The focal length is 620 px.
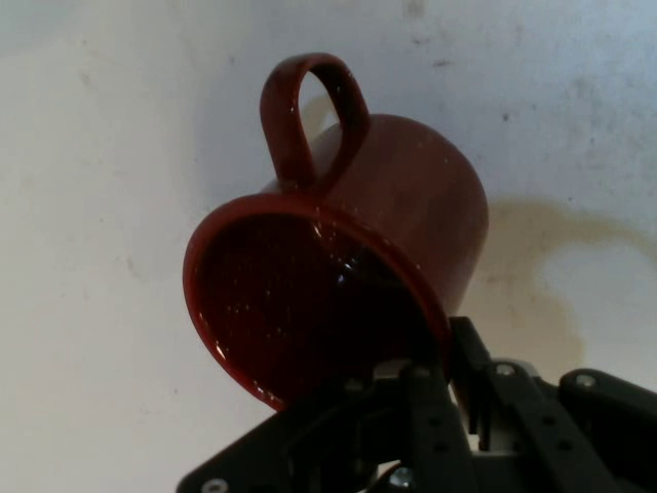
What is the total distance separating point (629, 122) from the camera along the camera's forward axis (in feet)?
0.854

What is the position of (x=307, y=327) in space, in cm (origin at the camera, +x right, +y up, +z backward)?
(-0.8, -3.0, -23.2)

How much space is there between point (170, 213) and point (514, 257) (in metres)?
0.175

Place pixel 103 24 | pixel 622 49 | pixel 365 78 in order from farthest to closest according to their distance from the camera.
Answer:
pixel 103 24
pixel 365 78
pixel 622 49

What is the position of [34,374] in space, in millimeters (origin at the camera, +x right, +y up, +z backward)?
(-176, -77, -375)

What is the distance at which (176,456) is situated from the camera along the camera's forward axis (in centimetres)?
36.1

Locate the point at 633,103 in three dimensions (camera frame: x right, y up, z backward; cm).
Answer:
(12.6, 5.9, -25.8)

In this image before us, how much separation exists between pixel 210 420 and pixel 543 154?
225mm

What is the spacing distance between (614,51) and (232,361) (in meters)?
0.196

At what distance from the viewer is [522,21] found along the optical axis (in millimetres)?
262

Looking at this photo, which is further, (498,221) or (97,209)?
(97,209)

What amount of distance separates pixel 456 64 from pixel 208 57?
0.390 ft

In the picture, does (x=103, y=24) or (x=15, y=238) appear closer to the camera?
(x=103, y=24)

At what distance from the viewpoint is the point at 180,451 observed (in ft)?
1.181

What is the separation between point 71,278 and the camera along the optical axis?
0.353 metres

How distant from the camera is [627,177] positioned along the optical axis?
0.870 feet

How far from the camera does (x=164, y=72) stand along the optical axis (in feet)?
1.023

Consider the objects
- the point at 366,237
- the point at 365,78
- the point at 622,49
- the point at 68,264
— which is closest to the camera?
the point at 366,237

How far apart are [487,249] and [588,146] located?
0.061 meters

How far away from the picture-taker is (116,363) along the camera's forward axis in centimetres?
35.9

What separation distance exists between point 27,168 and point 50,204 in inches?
0.91

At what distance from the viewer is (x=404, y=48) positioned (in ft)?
0.910
